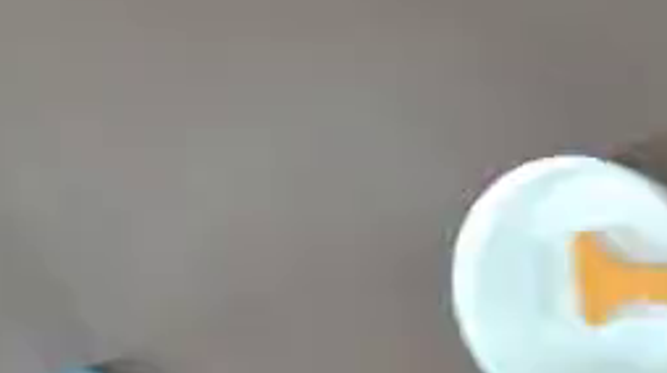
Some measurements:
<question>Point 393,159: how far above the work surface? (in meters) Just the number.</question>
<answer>0.000</answer>
